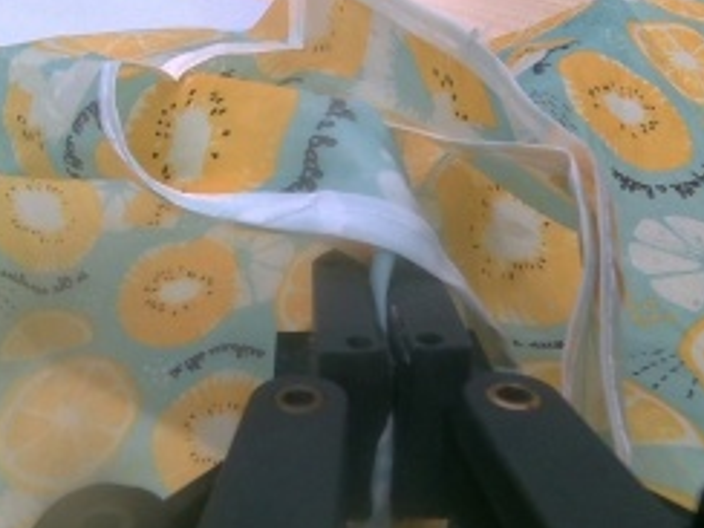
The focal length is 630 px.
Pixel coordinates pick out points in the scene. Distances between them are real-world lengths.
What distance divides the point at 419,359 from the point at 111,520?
4.1 cm

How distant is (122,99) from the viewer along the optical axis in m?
0.15

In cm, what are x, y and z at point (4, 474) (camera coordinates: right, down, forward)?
(-11.1, 6.7, 19.2)

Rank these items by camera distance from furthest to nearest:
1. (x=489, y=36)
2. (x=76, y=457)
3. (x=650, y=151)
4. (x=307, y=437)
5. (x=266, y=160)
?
1. (x=489, y=36)
2. (x=650, y=151)
3. (x=76, y=457)
4. (x=266, y=160)
5. (x=307, y=437)

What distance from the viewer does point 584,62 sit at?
0.26 metres

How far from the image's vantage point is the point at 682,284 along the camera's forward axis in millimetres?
224

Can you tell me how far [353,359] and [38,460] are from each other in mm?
160

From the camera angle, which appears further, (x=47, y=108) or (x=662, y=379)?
(x=662, y=379)

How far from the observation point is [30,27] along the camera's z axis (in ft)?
1.19

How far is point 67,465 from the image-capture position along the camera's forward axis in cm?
19.4

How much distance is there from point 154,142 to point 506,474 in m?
0.12

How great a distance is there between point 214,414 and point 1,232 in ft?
0.28

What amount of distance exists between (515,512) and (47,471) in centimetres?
18.0

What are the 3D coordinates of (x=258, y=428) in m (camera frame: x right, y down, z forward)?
(-0.010, 0.017, 0.066)

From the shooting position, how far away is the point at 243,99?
147mm

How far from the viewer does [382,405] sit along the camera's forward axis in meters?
0.08

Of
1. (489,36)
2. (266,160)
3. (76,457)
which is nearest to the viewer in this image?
(266,160)

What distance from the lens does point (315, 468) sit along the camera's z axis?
0.06 meters

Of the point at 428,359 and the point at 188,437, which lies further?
the point at 188,437

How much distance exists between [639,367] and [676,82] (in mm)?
128

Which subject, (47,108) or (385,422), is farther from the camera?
(47,108)

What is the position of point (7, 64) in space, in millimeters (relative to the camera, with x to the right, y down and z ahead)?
(-89, -51, 155)

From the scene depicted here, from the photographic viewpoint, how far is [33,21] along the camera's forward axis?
366 millimetres
